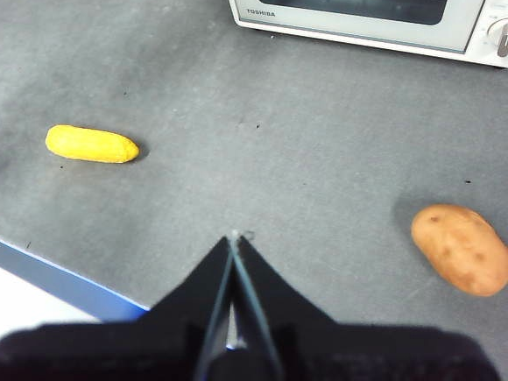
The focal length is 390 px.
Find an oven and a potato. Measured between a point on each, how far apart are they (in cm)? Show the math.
Oven: at (431, 8), depth ≈ 42.6 cm
Potato: at (458, 241), depth ≈ 35.3 cm
Offset across the image ≈ 23.8 cm
Depth offset = 42.6 - 35.3 = 7.3 cm
Total distance = √(offset across the image² + depth offset²) = √(23.8² + 7.3²) = 24.9 cm
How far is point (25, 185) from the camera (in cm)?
55.2
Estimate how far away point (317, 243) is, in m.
0.433
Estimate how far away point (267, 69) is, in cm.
55.3
